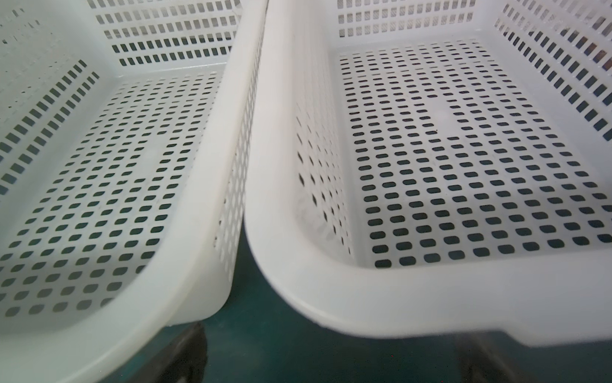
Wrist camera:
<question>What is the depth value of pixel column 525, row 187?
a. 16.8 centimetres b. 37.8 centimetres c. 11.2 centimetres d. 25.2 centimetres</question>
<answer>a. 16.8 centimetres</answer>
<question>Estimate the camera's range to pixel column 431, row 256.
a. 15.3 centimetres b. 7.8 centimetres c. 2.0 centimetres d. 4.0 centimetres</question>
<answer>a. 15.3 centimetres</answer>
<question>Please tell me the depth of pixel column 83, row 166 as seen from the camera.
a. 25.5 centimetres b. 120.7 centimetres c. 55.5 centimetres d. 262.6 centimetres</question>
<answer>a. 25.5 centimetres</answer>
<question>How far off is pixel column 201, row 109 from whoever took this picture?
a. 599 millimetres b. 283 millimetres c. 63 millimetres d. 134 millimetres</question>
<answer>b. 283 millimetres</answer>
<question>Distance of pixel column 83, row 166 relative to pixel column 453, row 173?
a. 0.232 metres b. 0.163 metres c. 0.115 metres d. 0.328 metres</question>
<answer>d. 0.328 metres</answer>
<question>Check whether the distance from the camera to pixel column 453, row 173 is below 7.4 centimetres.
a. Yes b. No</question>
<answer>b. No</answer>
